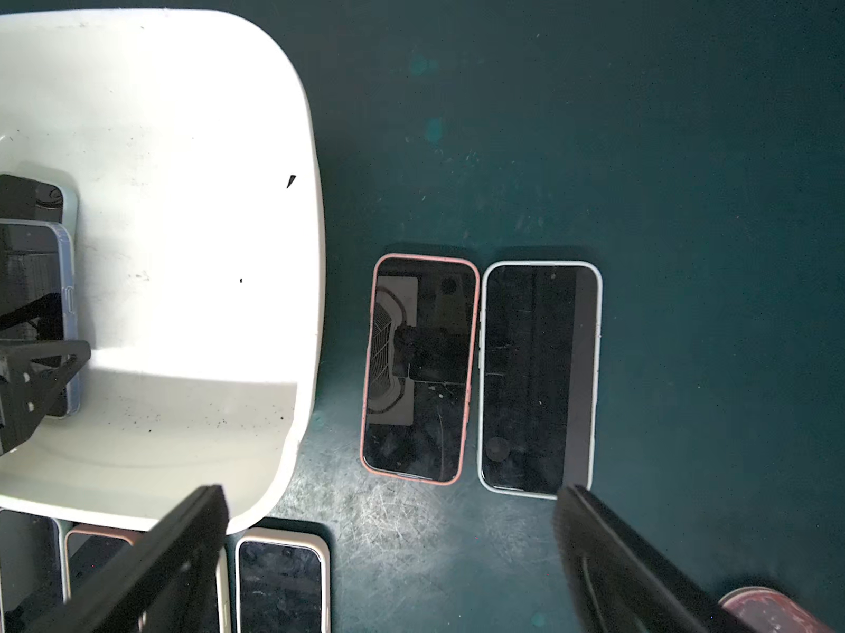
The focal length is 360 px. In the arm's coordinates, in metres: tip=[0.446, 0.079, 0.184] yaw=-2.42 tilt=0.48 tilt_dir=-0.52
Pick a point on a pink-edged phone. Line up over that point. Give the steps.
Pink-edged phone: pixel (417, 367)
Going straight down, the gripper lands at: (421, 382)
Offset right in the image ≈ -0.003 m
Offset up in the image ≈ 0.009 m
Image right, in the arm's axes = (cos(yaw), sin(yaw)) = (cos(-2.42), sin(-2.42)) = (-0.751, -0.661)
Image up, in the arm's axes = (-sin(yaw), cos(yaw)) = (0.661, -0.751)
Move = offset right × image right + offset up × image up = -0.003 × (-0.751, -0.661) + 0.009 × (0.661, -0.751) = (0.008, -0.005) m
Target = tip + move = (0.446, 0.079) + (0.008, -0.005) = (0.454, 0.074) m
Distance to move = √(0.008² + (-0.005)²) = 0.009 m
Lined up before the move (within 0.02 m)? 0.009 < 0.02, so yes
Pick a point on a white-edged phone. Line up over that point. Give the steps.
White-edged phone: pixel (538, 378)
Going straight down, the gripper lands at: (421, 382)
Offset right in the image ≈ 0.081 m
Offset up in the image ≈ 0.004 m
Image right, in the arm's axes = (cos(yaw), sin(yaw)) = (cos(-2.42), sin(-2.42)) = (-0.751, -0.661)
Image up, in the arm's axes = (-sin(yaw), cos(yaw)) = (0.661, -0.751)
Move = offset right × image right + offset up × image up = 0.081 × (-0.751, -0.661) + 0.004 × (0.661, -0.751) = (-0.058, -0.057) m
Target = tip + move = (0.446, 0.079) + (-0.058, -0.057) = (0.388, 0.022) m
Distance to move = √((-0.058)² + (-0.057)²) = 0.081 m
Lined up before the move (within 0.02 m)? 0.081 ≥ 0.02, so no
